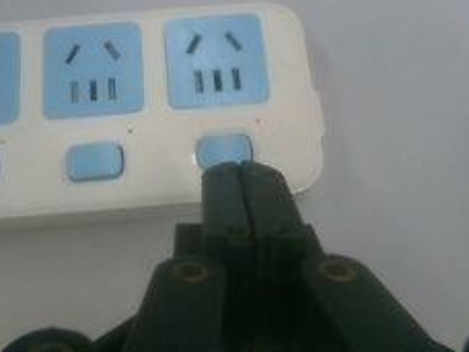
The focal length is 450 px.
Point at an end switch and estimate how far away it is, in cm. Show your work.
Pixel: (223, 151)
Endpoints: (195, 154), (252, 146)
Size in pixels = √((252 - 195)² + (154 - 146)²) = 58 px
Physical size ≈ 1.9 cm
Depth = focal length × physical size / size in pixels = 450 × 1.9 / 58 = 14.7 cm
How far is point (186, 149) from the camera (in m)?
0.146
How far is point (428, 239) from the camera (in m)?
0.168
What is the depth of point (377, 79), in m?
0.183
